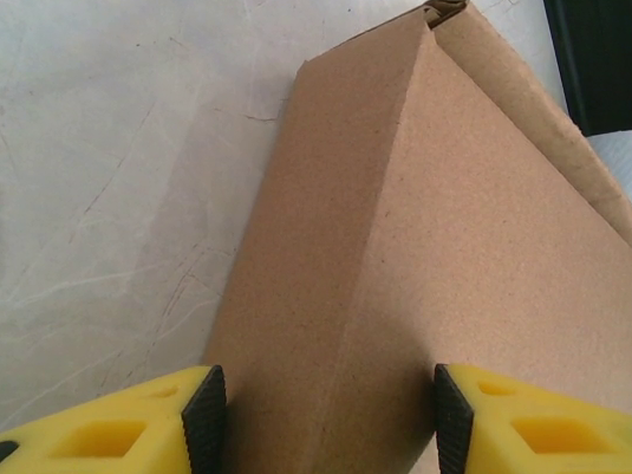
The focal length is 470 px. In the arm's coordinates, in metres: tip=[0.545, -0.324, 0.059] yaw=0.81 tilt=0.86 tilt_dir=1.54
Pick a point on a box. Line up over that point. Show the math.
Box: pixel (447, 261)
Going straight down, the gripper lands at: (325, 391)
Error right in the picture ≈ 0.020 m
Error up in the picture ≈ 0.026 m
Picture right, in the arm's axes = (cos(yaw), sin(yaw)) = (cos(0.81), sin(0.81)) = (0.689, 0.724)
Picture up, in the arm's axes = (-sin(yaw), cos(yaw)) = (-0.724, 0.689)
Move = error right × picture right + error up × picture up = 0.020 × (0.689, 0.724) + 0.026 × (-0.724, 0.689) = (-0.005, 0.032) m
New position = tip + move = (0.545, -0.324) + (-0.005, 0.032) = (0.540, -0.292) m
Distance to move = √((-0.005)² + 0.032²) = 0.032 m
Already lined up (within 0.02 m)? 0.032 ≥ 0.02, so no
